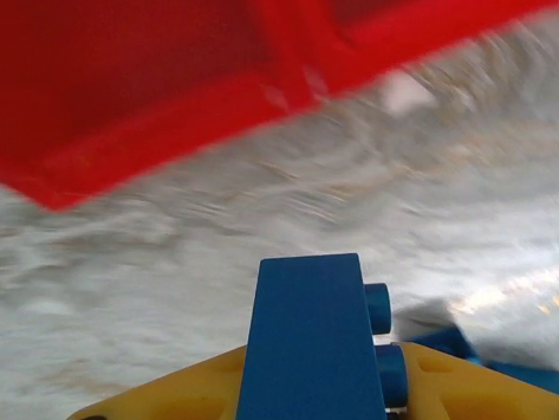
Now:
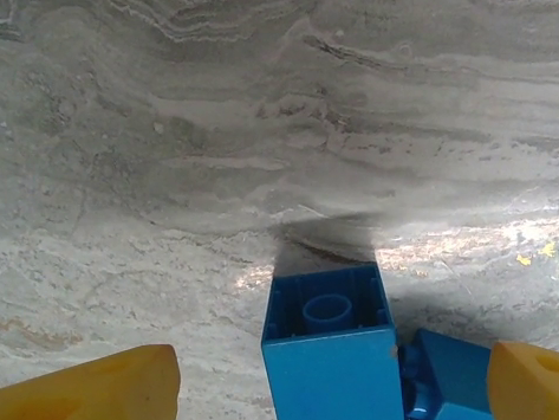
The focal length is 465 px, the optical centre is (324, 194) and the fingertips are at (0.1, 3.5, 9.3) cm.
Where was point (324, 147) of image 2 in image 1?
[418, 264]
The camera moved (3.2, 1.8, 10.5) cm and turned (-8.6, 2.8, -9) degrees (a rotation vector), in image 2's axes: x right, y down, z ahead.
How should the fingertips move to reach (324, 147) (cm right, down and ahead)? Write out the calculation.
Same point in image 1: (418, 264)
Lens distortion: small
With the camera's turn undone = (418, 264) rotated by (8.6, -2.8, 9) degrees = (387, 205)
Shift in x = 387 - 324 = 63 px
Pixels from centre = 387 - 324 = 63 px
Depth = (focal length * move right - pixels from centre * move ahead) / shift = (465 * 3.2 - 63 * 10.5) / 63 = (1488 - 661.5) / 63 = 826.5 / 63 = 13.1 cm
Right of the camera = (x - centre x) * depth / focal length = (324 - 324) * 13.1 / 465 = 0.0 cm
Down from the camera = (y - centre y) * depth / focal length = (147 - 194) * 13.1 / 465 = -1.3 cm
From the fingertips = (right, down, depth) - fingertips = (0.0, -1.3, 13.1) - (0.1, 3.5, 9.3) = (-0.1, -4.8, 3.8) cm
Between the fingers? no
